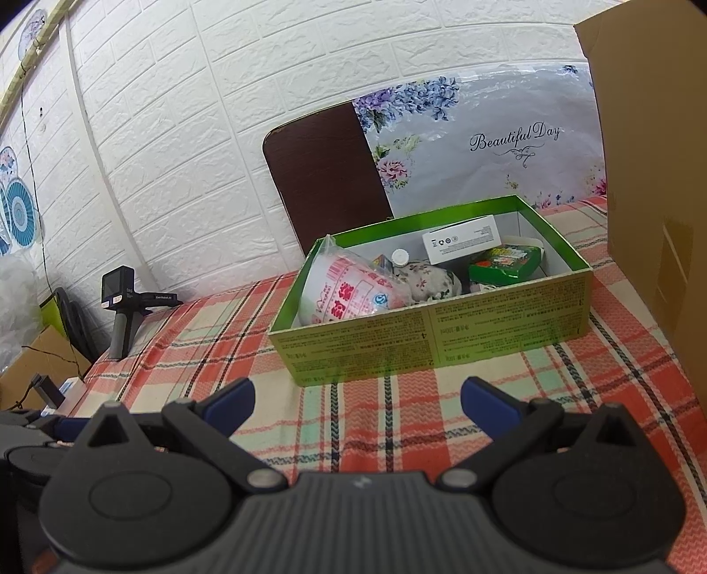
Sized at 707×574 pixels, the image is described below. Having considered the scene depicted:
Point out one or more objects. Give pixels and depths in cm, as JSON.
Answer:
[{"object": "green box", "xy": [442, 336], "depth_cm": 25.2}]

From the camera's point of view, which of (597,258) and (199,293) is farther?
(199,293)

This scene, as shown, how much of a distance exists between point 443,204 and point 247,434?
0.441 metres

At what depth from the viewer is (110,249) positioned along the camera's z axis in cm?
59.7

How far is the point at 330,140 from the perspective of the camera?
0.471 metres

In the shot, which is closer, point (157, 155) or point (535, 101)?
point (535, 101)

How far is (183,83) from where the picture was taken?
1.401 feet

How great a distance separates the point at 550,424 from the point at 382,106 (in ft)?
1.630

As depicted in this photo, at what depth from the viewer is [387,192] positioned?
0.505 meters

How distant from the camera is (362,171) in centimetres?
49.3

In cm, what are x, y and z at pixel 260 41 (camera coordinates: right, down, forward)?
(-17.0, -43.8, 39.5)

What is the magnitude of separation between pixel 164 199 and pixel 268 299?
0.318m

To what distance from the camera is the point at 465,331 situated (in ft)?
0.815

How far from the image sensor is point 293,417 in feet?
0.897

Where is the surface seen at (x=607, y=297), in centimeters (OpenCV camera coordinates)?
(24.7, -0.7, 26.4)

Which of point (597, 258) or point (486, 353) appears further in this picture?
point (597, 258)

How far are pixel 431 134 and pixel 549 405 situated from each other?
477mm

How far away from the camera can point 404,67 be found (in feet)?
1.377
